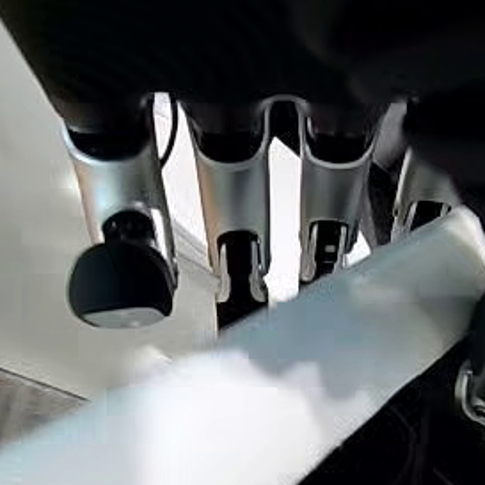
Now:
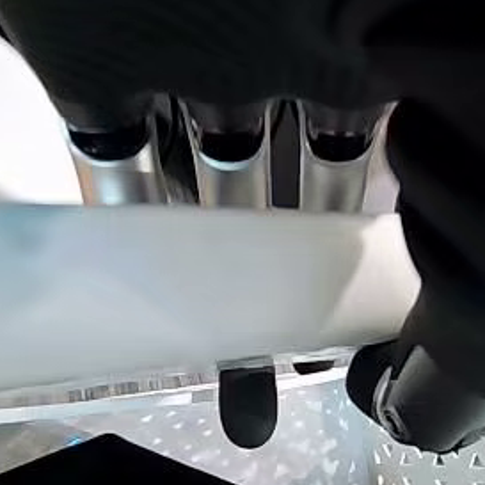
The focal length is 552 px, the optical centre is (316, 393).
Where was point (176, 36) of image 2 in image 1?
on the gripper
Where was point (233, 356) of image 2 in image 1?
moved
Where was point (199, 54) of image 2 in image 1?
on the gripper
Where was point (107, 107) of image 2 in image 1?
on the gripper
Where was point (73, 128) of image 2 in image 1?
on the gripper
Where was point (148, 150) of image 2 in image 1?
on the gripper
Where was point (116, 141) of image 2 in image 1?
on the gripper
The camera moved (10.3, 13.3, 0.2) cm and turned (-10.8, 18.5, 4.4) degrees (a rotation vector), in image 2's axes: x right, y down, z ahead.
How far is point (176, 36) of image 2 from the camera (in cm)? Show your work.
Same point in image 1: it moves with the camera, so can't triangulate
Depth ≈ 6.2 cm
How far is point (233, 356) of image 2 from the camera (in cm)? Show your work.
Same point in image 1: it moved, so can't triangulate
Depth ≈ 9.9 cm
